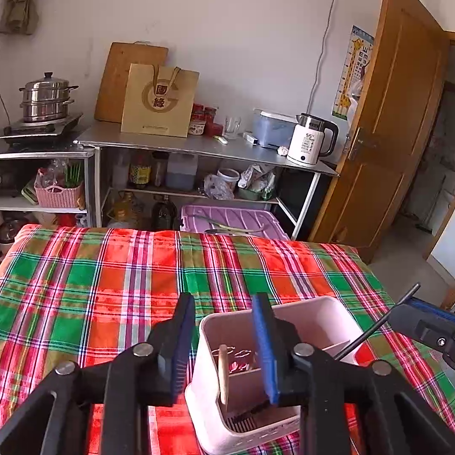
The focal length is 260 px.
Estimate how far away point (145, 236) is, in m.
0.49
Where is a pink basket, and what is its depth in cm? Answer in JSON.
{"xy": [53, 197], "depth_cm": 92.2}
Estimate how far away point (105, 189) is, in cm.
116.3
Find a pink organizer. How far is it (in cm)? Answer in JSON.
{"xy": [239, 217], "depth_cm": 142.2}
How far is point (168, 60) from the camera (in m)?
1.13
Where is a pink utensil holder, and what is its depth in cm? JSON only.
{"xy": [321, 321], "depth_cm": 25.0}
